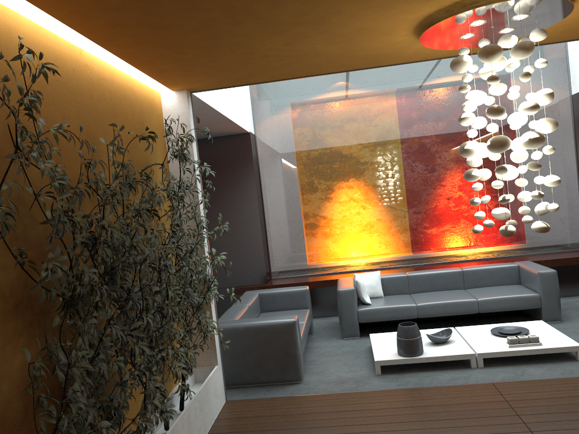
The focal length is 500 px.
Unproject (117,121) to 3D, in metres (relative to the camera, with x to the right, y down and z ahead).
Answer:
(-1.26, -0.70, 3.68)

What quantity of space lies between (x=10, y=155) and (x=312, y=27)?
208cm

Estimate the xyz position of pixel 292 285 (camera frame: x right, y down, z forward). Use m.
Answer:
(0.04, 1.06, 7.75)

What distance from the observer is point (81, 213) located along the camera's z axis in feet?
8.19

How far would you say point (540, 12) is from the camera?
131 inches

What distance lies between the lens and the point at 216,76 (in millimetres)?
4310

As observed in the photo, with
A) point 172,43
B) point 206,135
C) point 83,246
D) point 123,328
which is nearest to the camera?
point 83,246

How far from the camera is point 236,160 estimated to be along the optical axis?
309 inches

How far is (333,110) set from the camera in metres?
8.14

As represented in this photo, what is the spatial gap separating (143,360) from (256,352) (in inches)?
102

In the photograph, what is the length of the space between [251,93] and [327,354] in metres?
4.45

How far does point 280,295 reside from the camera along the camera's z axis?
6869 mm

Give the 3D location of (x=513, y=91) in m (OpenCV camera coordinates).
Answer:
(1.55, -0.87, 3.47)

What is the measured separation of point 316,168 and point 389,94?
1658mm

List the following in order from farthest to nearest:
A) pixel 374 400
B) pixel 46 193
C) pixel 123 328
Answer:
pixel 374 400, pixel 123 328, pixel 46 193

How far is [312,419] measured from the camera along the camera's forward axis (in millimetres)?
4237

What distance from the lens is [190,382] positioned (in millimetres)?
4585

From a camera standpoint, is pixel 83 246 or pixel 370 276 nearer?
pixel 83 246

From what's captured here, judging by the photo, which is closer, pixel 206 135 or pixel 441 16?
pixel 441 16

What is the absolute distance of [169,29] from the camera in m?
3.09

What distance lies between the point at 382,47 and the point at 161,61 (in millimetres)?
1713

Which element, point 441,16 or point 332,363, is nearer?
point 441,16

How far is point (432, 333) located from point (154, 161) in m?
3.70
